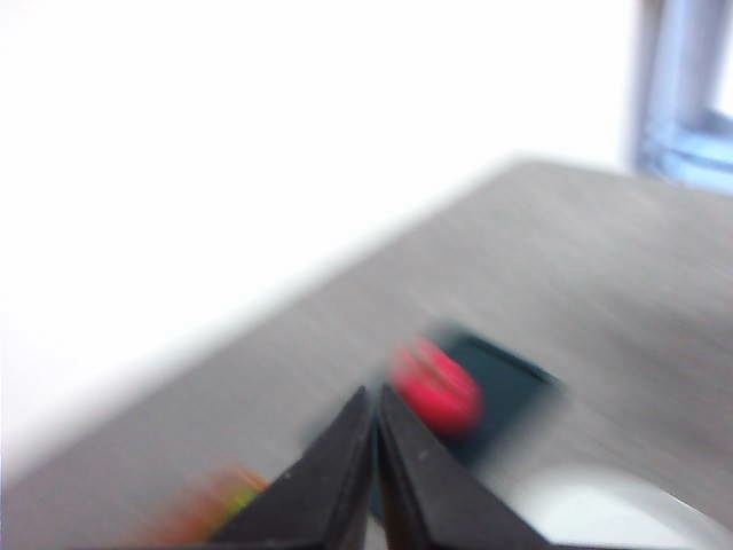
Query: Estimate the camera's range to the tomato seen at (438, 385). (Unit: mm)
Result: about 567 millimetres
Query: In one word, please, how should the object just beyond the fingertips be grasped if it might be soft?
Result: Gently
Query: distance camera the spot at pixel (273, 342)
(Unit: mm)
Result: about 760 millimetres
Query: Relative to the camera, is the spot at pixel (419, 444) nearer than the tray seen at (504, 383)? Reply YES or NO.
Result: YES
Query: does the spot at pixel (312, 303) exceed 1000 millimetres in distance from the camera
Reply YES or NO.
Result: NO
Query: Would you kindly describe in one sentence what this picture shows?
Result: This blurry picture shows a grey surface with a rounded red object on a dark tray, a white rounded item at the lower right, and something orange and yellow-green at the lower left, with black gripper fingers in front.
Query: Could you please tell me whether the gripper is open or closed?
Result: The gripper looks closed, with its dark fingers meeting at the tips.
